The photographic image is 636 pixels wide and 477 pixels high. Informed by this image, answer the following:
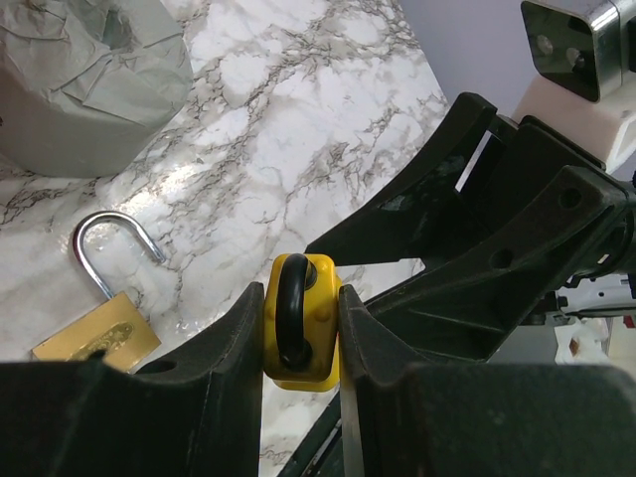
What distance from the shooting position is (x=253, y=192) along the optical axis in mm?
395

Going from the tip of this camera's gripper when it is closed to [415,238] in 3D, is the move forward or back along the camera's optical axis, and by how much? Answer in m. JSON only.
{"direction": "forward", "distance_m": 0.082}

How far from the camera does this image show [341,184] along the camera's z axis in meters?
0.478

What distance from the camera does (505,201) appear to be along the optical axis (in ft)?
0.613

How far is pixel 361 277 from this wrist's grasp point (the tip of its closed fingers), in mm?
327

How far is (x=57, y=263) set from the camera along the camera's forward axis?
0.276 meters

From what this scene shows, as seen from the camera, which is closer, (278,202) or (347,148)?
(278,202)

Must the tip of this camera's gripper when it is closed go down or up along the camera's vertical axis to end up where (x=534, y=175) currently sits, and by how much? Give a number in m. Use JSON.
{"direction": "up", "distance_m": 0.049}

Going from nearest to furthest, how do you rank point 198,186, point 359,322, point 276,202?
point 359,322 < point 198,186 < point 276,202

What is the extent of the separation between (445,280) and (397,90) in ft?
1.662

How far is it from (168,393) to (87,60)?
215 millimetres

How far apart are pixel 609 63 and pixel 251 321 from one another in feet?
0.524

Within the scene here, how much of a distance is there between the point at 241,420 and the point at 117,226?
0.886 feet

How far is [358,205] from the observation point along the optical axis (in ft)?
1.612

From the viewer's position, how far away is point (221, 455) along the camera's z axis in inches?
2.72

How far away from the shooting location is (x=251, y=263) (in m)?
0.378

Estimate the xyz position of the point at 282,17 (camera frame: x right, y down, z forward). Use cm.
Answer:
(-4.6, -27.3, 46.6)

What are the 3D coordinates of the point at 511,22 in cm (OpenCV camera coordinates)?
(30.0, -34.8, 60.7)

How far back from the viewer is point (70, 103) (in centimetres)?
19.7

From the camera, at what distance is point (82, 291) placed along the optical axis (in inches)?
11.15

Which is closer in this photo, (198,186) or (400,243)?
(400,243)

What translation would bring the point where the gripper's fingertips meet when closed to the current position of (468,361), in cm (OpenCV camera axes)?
(7.9, 3.9, 4.2)

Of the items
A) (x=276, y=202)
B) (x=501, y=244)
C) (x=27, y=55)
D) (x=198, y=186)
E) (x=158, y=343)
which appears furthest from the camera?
(x=276, y=202)

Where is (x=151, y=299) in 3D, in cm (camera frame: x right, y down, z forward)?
(-13.7, 4.6, 31.3)

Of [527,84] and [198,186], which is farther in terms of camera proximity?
[527,84]

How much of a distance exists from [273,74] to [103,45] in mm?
258

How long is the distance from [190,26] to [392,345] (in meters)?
0.407
